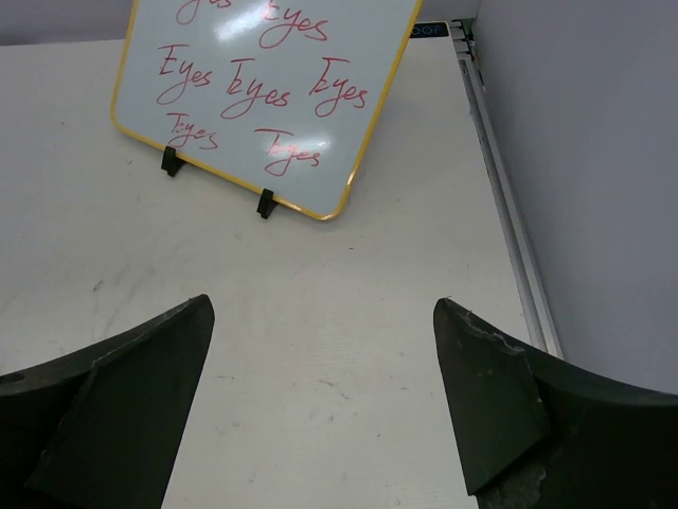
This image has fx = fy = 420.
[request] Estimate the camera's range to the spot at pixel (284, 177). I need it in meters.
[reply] The camera is 0.502 m from the spot at pixel (284, 177).
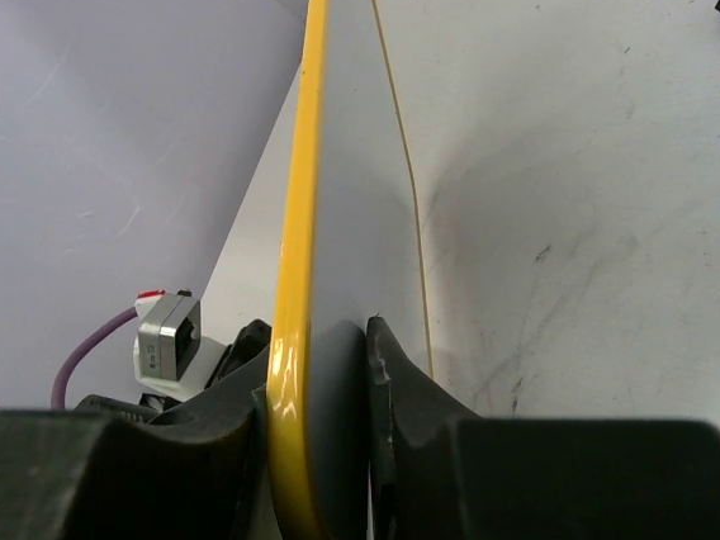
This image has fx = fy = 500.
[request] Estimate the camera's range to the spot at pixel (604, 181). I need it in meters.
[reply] The camera is 0.367 m from the spot at pixel (604, 181).
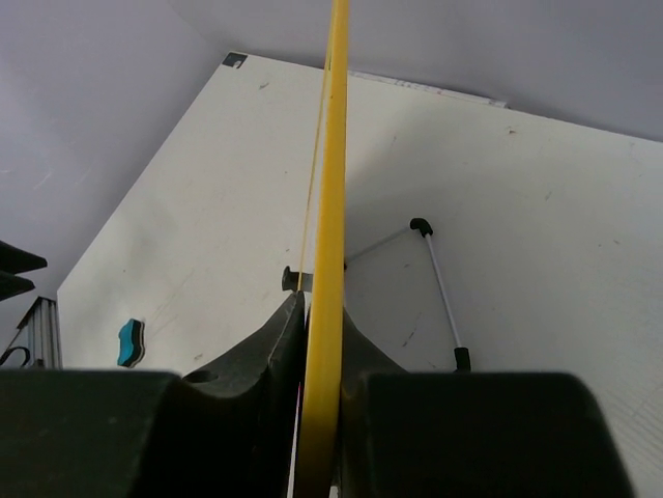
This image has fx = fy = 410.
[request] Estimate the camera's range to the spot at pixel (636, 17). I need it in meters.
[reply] The camera is 0.236 m from the spot at pixel (636, 17).
